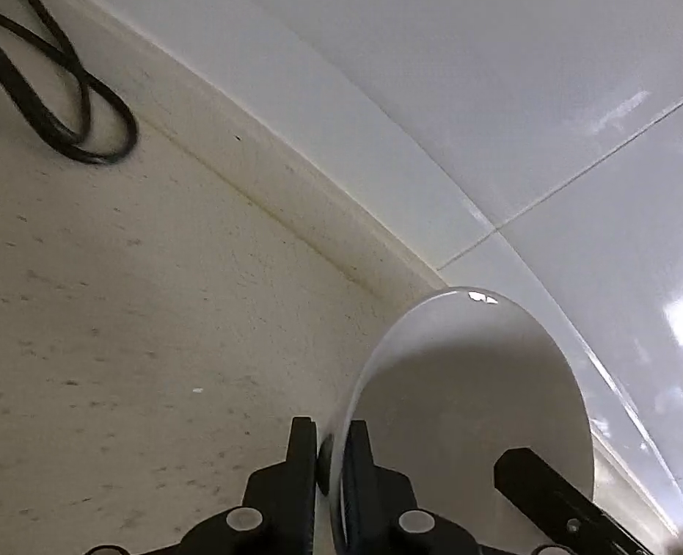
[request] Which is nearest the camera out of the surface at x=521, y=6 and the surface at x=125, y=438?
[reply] The surface at x=125, y=438
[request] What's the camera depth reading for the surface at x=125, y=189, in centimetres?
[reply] Approximately 21.9 cm
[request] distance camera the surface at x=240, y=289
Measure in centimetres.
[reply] Approximately 24.0 cm
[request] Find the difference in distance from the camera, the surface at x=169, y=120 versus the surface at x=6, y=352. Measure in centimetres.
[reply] Approximately 12.5 cm
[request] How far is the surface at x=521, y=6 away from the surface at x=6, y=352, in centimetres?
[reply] Approximately 30.0 cm
